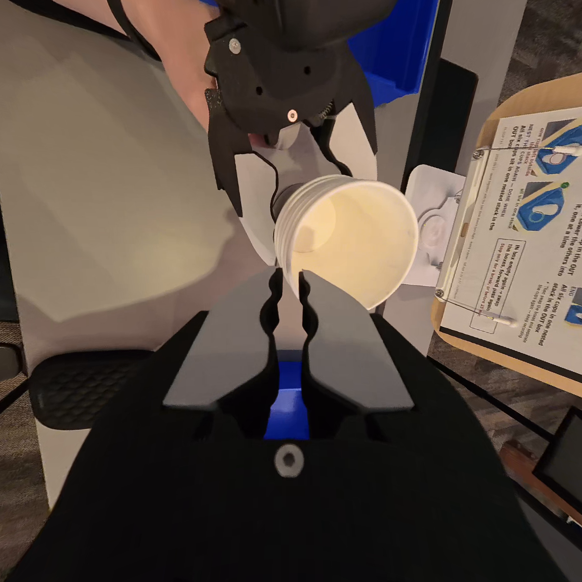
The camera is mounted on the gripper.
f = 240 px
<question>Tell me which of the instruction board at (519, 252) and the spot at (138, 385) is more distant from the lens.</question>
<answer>The instruction board at (519, 252).</answer>
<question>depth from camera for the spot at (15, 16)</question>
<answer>10.3 inches.</answer>
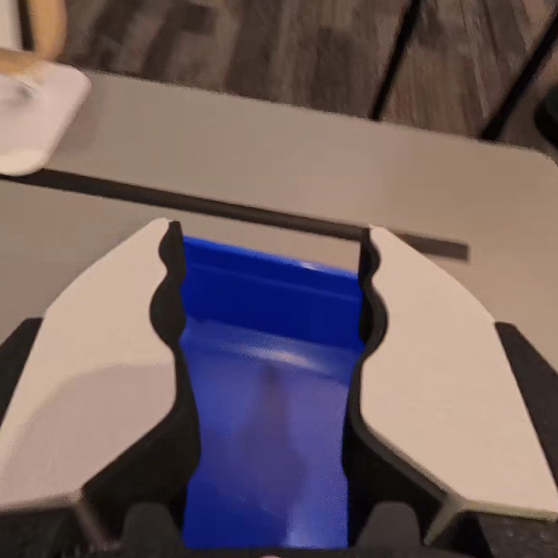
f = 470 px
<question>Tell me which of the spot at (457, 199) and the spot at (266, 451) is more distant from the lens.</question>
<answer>The spot at (457, 199).</answer>
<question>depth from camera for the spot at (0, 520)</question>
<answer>2.3 inches.</answer>
